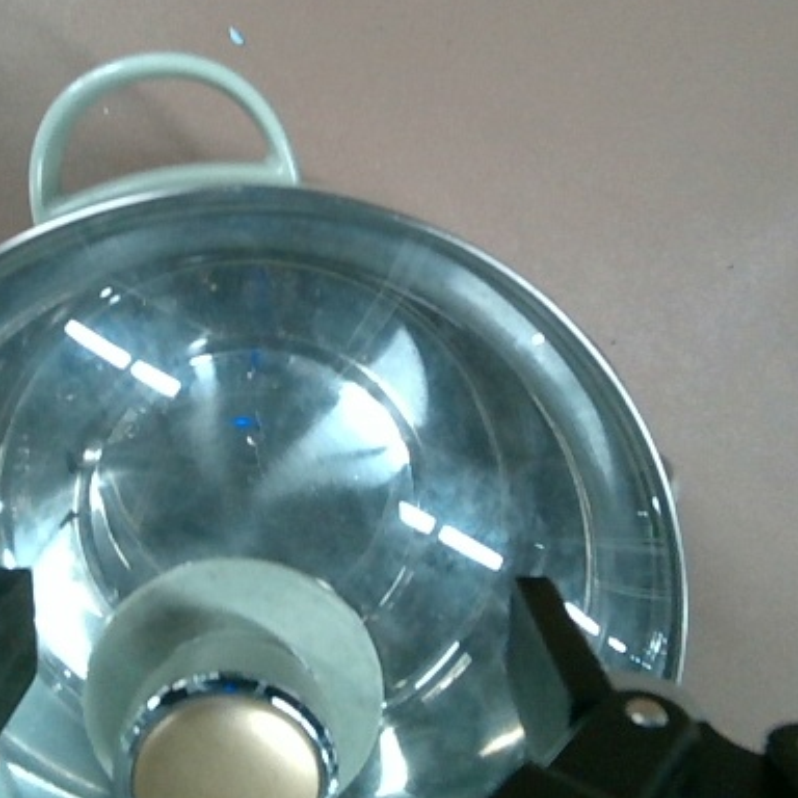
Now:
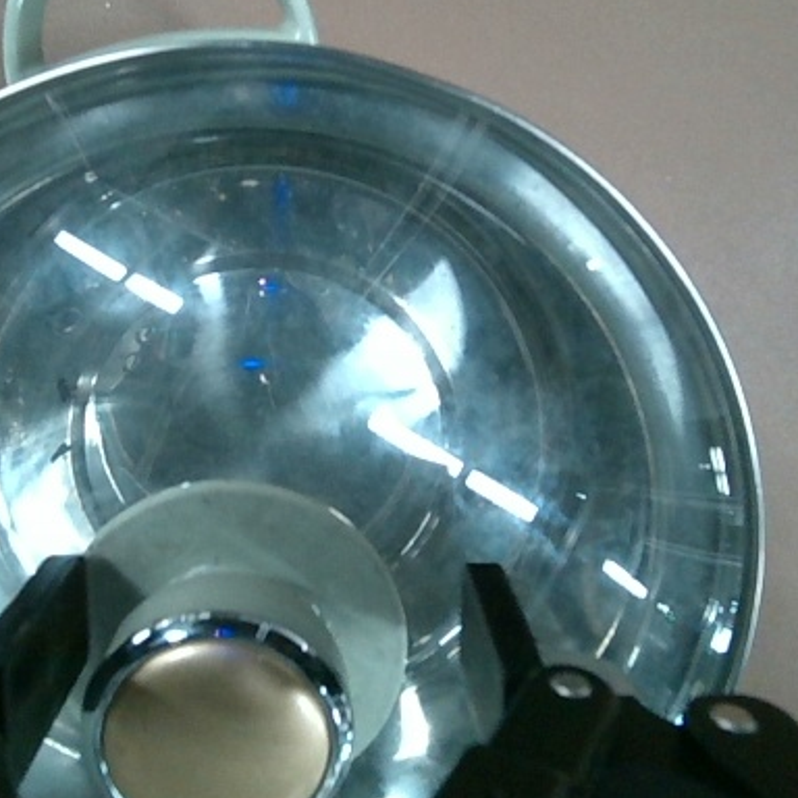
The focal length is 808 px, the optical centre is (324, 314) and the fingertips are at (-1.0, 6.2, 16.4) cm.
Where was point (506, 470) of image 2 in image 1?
[473, 524]
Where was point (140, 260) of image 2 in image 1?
[142, 348]
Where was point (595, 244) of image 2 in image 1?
[535, 342]
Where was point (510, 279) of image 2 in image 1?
[468, 360]
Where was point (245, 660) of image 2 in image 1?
[247, 712]
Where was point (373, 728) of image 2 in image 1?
[355, 766]
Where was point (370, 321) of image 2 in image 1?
[344, 390]
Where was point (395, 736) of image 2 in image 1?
[376, 773]
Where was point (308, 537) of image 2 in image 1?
[298, 604]
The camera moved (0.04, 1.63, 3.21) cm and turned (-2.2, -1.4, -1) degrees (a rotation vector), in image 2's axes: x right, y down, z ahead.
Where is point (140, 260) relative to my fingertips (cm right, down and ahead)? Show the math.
Same point in image 1: (142, 348)
Lens distortion: small
Corrected for the turn = (142, 348) rotated by (2.2, 1.4, 1) degrees = (162, 314)
Disparity in y = 314 - 260 = 54 px
Pixels from centre = 314 - 314 = 0 px
Depth = (focal length × move down - pixels from centre × move ahead) / disparity = (808 × 1.63 - 0 × 3.21) / 54 = (1317.04 - 0) / 54 = 1317.04 / 54 = 24.4 cm
Right of the camera = (x - centre x) × depth / focal length = (140 - 324) × 24.4 / 808 = -5.6 cm
Down from the camera = (y - centre y) × depth / focal length = (260 - 314) × 24.4 / 808 = -1.6 cm
Offset = (right, down, depth) - fingertips = (-5.6, -1.6, 24.4) - (-1.0, 6.2, 16.4) = (-4.6, -7.8, 8.0) cm
Would closing now pinch that exact spot? no
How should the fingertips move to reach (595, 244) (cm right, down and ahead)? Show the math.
Same point in image 1: (535, 342)
Lens distortion: small
Corrected for the turn = (535, 342) rotated by (2.2, 1.4, 1) degrees = (556, 315)
Disparity in y = 315 - 244 = 71 px
Pixels from centre = 315 - 314 = 1 px
Depth = (focal length × move down - pixels from centre × move ahead) / disparity = (808 × 1.63 - 1 × 3.21) / 71 = (1317.04 - 3.21) / 71 = 1313.83 / 71 = 18.5 cm
Right of the camera = (x - centre x) × depth / focal length = (595 - 324) × 18.5 / 808 = 6.2 cm
Down from the camera = (y - centre y) × depth / focal length = (244 - 314) × 18.5 / 808 = -1.6 cm
Offset = (right, down, depth) - fingertips = (6.2, -1.6, 18.5) - (-1.0, 6.2, 16.4) = (7.2, -7.8, 2.1) cm
Would closing now pinch that exact spot? no
